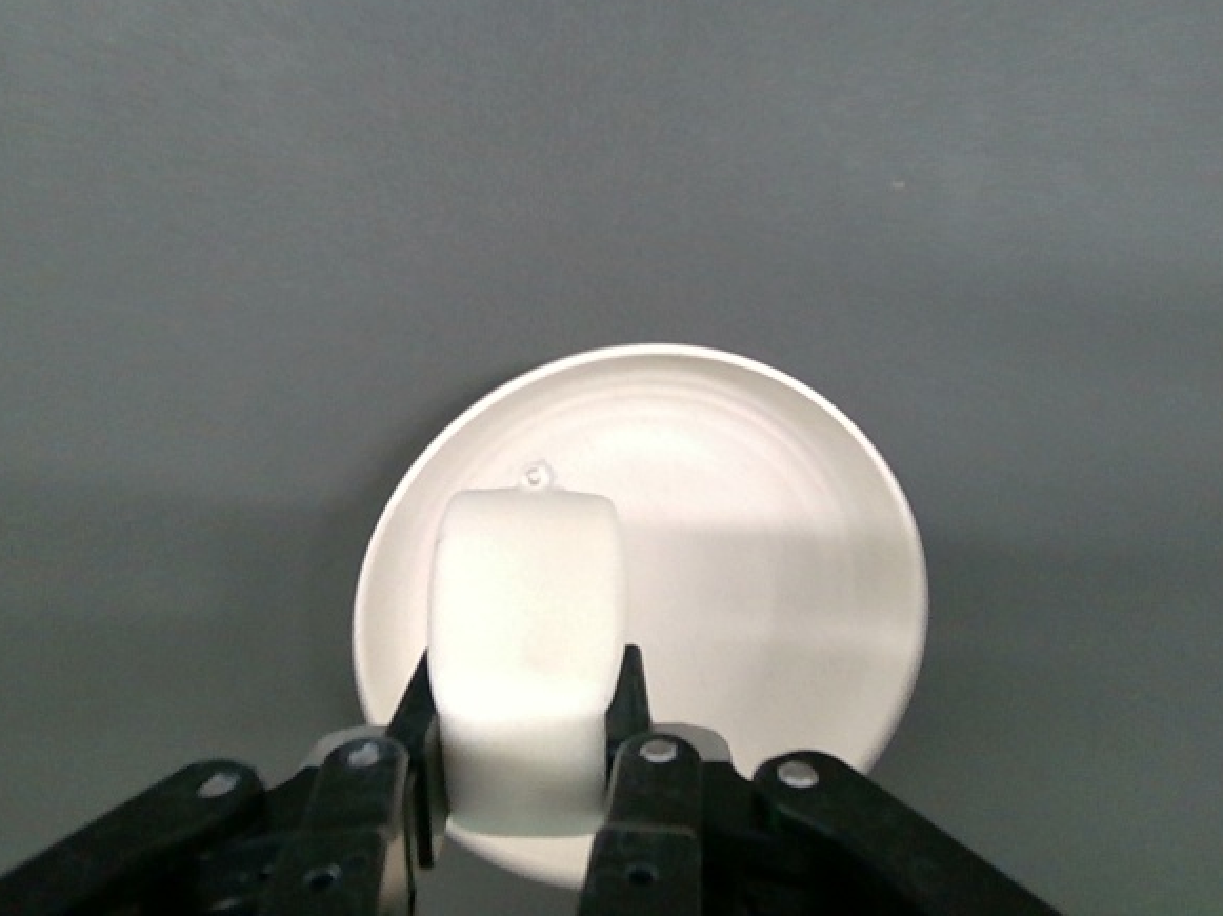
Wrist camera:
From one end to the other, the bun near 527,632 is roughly 5.8 cm.
